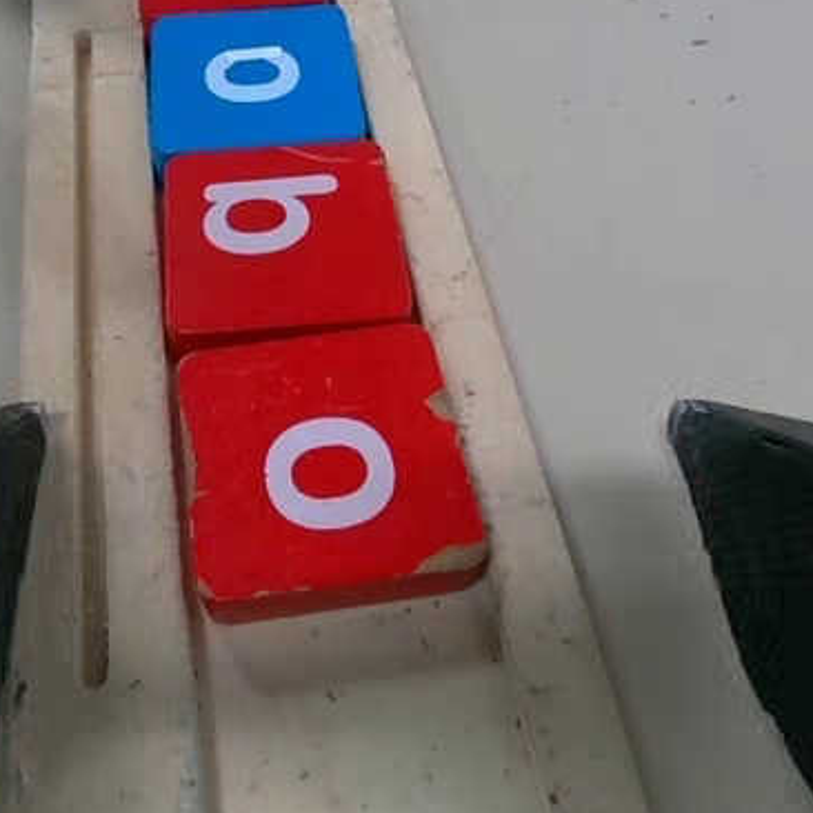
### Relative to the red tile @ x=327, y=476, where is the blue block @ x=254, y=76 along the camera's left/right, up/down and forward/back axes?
left by 0.3 inches, up by 2.1 inches, forward by 1.5 inches

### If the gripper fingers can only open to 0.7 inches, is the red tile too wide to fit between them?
yep

